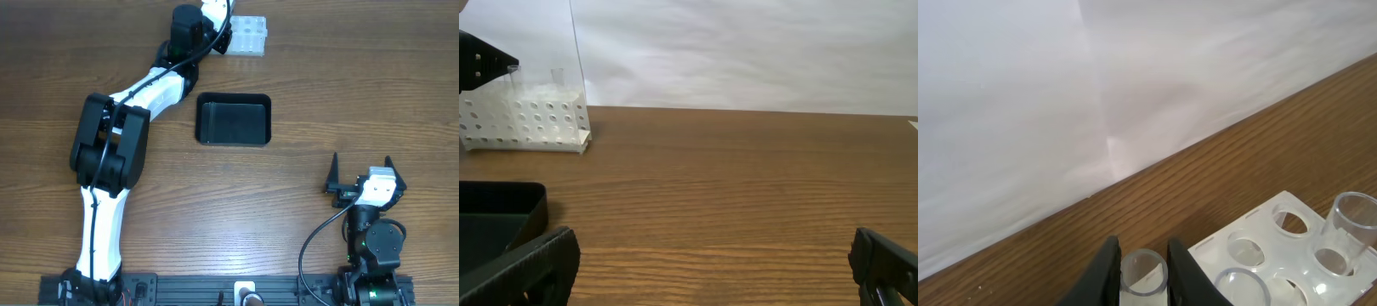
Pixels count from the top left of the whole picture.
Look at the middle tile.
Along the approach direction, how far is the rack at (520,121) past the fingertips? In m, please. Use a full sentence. To be level with the rack at (520,121), the gripper must still advance 0.322 meters.
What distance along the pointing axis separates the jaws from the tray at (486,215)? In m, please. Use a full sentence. In the gripper's forward direction, the gap from the tips to the tray at (486,215) measures 0.180 meters.
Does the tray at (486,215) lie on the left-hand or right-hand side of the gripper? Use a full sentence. For alignment with the tray at (486,215), the direction of travel is left.
